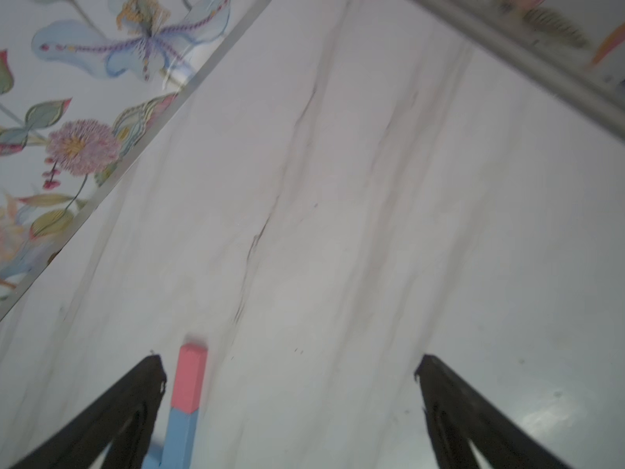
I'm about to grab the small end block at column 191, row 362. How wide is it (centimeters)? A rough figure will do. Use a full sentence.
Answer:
The span of the small end block at column 191, row 362 from edge to edge is 3 cm.
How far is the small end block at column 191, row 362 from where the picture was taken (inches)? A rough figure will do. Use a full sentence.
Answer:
The small end block at column 191, row 362 sits 12 in from the camera.
